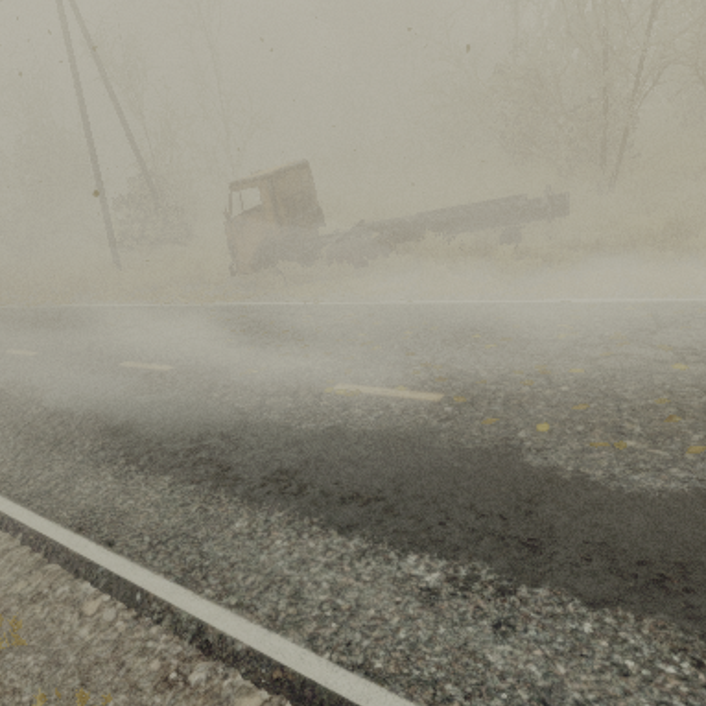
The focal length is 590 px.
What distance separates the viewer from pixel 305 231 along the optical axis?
639 inches

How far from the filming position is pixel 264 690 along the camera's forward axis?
3660mm

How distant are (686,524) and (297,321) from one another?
7.73m

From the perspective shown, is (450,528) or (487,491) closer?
(450,528)

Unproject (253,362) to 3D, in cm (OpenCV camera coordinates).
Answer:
(-160, 18, 925)

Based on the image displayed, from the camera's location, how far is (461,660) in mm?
3546

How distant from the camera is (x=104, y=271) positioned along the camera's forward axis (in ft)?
75.4

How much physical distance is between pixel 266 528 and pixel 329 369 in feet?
11.5

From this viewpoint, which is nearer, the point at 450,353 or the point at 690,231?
the point at 450,353

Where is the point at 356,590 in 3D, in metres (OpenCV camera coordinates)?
(0.02, 1.78, 4.23)

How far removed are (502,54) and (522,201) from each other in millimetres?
24406

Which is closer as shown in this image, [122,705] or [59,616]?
[122,705]

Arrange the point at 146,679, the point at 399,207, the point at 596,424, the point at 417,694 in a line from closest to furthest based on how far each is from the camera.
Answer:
the point at 417,694 → the point at 146,679 → the point at 596,424 → the point at 399,207

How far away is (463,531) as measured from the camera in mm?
4644

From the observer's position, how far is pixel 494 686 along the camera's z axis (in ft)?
11.0

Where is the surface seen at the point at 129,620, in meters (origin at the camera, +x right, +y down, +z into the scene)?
(-1.88, 2.25, 4.50)

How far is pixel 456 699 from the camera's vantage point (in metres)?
3.31

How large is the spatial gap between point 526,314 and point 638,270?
2.62 m

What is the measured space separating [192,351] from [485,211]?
737 cm

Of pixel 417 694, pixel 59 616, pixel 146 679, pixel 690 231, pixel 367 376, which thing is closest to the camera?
pixel 417 694

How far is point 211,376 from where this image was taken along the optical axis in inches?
354

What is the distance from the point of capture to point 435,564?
435 centimetres
